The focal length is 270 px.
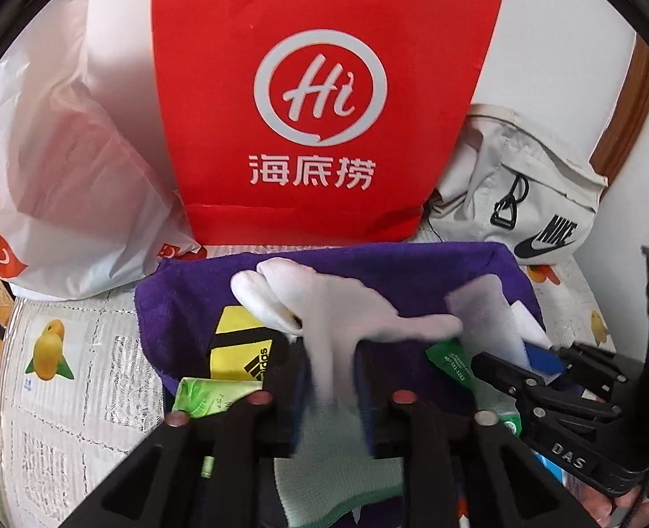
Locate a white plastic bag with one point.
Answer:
(70,168)

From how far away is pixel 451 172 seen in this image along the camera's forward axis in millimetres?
254

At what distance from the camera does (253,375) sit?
0.505 ft

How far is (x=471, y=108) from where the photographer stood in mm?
210

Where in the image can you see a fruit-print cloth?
(70, 389)

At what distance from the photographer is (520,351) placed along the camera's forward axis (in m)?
0.148

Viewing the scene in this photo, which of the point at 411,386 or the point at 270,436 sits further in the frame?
the point at 411,386

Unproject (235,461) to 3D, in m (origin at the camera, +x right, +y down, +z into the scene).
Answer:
(-0.022, 0.048, 0.051)

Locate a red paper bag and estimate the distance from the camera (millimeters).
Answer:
(316, 101), 156 millimeters

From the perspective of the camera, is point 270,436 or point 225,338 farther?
point 225,338

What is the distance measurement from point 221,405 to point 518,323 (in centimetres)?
23.4

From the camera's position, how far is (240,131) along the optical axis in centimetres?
16.8

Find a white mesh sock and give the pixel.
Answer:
(481, 309)

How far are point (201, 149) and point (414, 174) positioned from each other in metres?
0.170

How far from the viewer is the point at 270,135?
0.567 ft

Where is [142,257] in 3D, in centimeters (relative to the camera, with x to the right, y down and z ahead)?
(-16.1, -0.8, 20.2)

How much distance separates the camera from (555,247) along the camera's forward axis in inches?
10.90

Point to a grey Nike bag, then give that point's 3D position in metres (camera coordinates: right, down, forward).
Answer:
(525,189), at (0.217, -0.084, 0.228)

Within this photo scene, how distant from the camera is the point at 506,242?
0.264m

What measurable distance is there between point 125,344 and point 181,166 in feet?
0.508

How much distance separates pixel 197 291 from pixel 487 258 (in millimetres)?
282

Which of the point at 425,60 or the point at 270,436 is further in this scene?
the point at 425,60

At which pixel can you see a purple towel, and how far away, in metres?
[180, 304], 0.180 metres
